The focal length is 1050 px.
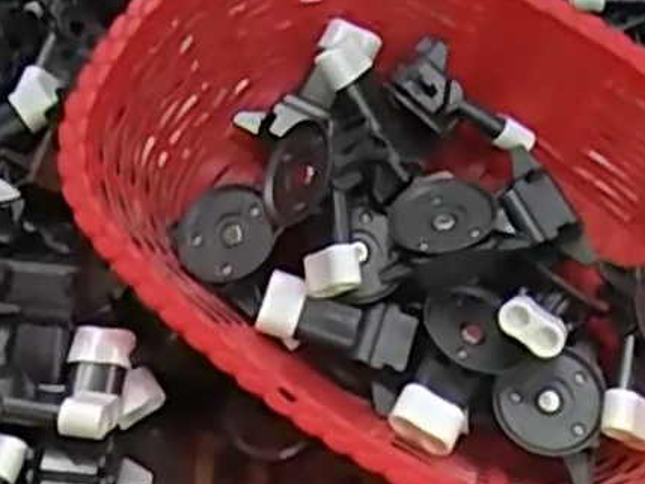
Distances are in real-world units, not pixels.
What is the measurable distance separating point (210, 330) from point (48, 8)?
22.6 centimetres

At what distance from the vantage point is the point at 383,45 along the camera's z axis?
467mm

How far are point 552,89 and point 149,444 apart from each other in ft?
0.733

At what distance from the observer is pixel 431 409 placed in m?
0.390

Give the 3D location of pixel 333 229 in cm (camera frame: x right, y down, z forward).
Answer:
(0.4, -0.5, 40.7)

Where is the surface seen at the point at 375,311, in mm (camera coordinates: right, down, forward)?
(21, 28, 420)

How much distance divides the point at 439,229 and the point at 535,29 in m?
0.092

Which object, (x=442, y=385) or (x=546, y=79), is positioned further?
(x=546, y=79)

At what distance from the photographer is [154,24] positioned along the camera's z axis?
0.425 meters

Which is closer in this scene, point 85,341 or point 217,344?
point 217,344

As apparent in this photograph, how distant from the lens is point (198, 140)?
0.474 m

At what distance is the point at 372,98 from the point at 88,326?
149mm

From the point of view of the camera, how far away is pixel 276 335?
42.3cm

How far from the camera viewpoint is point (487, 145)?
1.509 feet

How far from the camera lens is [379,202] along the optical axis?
0.426m

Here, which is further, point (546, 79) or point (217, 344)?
point (546, 79)

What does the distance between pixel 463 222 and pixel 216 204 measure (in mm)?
102

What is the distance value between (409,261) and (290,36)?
0.134m

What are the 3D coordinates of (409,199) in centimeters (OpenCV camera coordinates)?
(3.5, -1.7, 42.3)

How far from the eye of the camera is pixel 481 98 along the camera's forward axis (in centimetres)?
47.7

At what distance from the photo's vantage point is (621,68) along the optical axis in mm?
408
